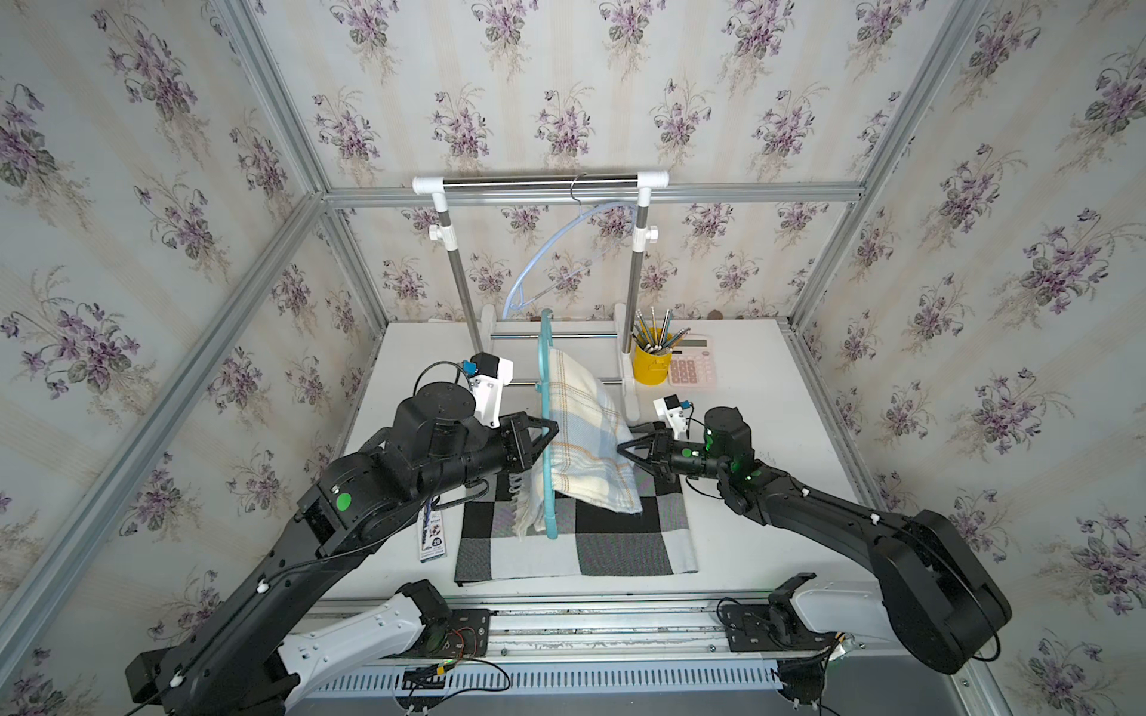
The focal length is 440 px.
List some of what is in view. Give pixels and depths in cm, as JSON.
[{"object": "pencils in cup", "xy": [652, 339], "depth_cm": 106.5}]
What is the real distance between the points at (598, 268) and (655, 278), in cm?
16.3
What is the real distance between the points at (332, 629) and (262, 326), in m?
0.635
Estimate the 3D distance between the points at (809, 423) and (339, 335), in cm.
116.2
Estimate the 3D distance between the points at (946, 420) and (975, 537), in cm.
20.1
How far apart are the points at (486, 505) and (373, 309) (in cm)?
65.6
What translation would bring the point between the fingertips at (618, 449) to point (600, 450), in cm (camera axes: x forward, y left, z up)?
-5.2, 3.6, 0.8
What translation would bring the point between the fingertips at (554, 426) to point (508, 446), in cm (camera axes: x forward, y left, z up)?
-9.0, 4.8, -0.9
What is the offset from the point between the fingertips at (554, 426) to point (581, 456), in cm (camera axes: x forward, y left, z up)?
8.5, -3.7, -5.8
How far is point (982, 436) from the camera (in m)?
0.739
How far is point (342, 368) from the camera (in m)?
1.087
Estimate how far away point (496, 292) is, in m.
1.205
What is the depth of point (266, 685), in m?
0.439
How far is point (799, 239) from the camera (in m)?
1.086
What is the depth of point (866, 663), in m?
0.730
